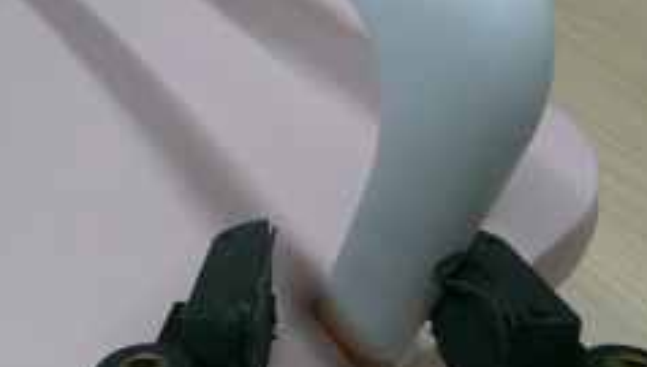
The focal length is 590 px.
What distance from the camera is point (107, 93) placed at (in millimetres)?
150

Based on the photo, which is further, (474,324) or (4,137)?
(4,137)

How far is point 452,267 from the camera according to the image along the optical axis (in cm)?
8.4

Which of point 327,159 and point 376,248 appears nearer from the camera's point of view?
point 376,248

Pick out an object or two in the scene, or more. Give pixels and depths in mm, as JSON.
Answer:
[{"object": "handle", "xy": [449, 112], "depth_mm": 67}]

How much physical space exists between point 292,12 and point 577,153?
85 mm

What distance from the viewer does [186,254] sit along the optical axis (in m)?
0.110

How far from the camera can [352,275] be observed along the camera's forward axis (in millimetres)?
90

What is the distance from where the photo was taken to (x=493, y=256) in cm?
8.5

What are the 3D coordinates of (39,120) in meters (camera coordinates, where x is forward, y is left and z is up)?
(0.143, 0.069, 0.015)

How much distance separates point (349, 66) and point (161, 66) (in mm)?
49

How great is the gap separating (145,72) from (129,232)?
57 millimetres

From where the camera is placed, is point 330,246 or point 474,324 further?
point 330,246

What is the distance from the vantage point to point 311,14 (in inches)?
6.65

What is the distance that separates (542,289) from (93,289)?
7.5cm

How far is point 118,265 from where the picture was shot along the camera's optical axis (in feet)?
0.355

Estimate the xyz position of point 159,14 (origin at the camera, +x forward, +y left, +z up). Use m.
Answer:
(0.171, 0.047, 0.048)

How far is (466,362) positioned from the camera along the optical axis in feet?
0.267
